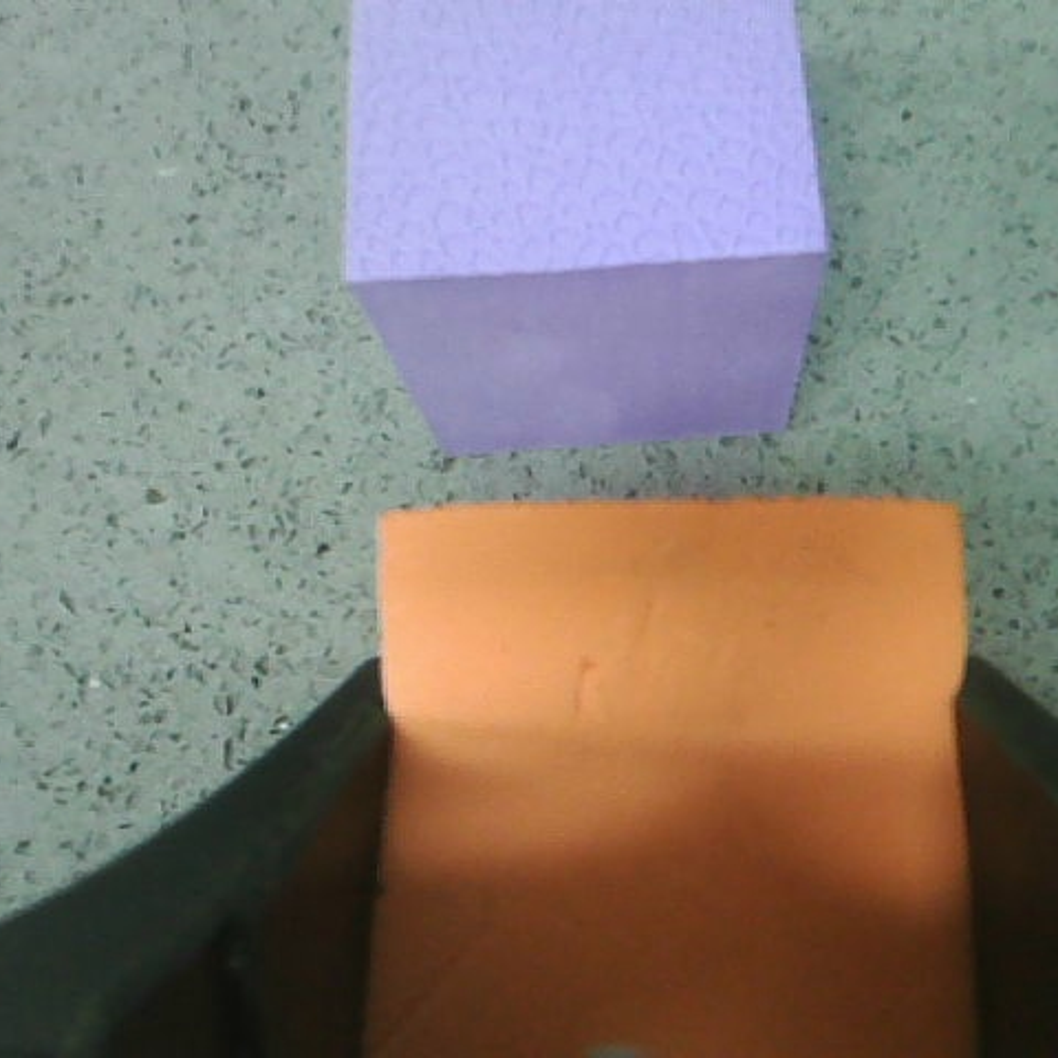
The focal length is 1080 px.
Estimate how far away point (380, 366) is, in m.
0.19
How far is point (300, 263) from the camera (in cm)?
20.2
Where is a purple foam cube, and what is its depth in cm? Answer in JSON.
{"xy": [589, 232], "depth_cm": 13.4}
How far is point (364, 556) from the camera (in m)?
0.18
